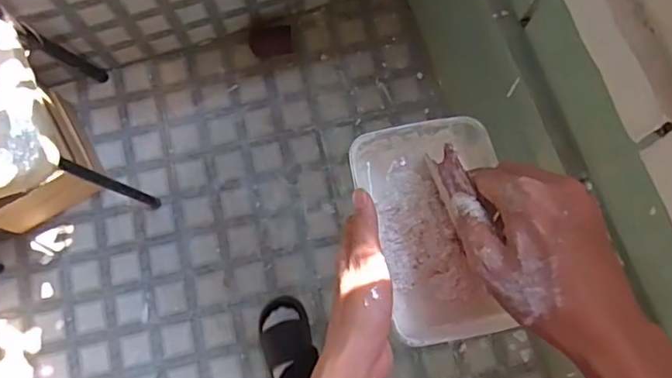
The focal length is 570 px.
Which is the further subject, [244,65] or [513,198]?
[244,65]

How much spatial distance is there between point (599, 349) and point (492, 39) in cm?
81.1

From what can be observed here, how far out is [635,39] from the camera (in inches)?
25.70

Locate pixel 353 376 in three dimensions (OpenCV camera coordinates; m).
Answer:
(0.012, 0.123, 0.377)

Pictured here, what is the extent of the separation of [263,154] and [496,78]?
0.663m

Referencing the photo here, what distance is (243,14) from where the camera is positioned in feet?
4.689

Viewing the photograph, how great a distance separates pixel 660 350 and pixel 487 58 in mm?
822

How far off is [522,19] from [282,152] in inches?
28.44

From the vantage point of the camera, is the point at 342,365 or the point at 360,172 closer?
the point at 342,365

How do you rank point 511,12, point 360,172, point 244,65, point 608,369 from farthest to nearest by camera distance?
point 244,65 > point 511,12 > point 360,172 > point 608,369

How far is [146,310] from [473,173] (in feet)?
3.952

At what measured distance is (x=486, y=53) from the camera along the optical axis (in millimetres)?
1054

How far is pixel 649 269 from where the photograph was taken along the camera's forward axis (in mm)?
834

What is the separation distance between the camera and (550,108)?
0.939m

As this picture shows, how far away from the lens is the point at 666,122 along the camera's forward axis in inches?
25.39

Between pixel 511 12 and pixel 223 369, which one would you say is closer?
pixel 511 12

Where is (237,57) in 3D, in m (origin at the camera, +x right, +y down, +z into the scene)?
(-0.267, -0.357, 1.525)

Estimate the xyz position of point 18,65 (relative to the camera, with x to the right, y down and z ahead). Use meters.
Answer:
(-0.573, -0.223, 1.012)

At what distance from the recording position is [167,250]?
144.2cm

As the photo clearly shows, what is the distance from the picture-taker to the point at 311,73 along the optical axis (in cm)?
151.2

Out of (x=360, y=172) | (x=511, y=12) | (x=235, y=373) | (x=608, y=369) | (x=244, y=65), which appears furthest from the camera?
(x=244, y=65)

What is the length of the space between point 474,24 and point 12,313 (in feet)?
4.158

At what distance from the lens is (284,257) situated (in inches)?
56.00
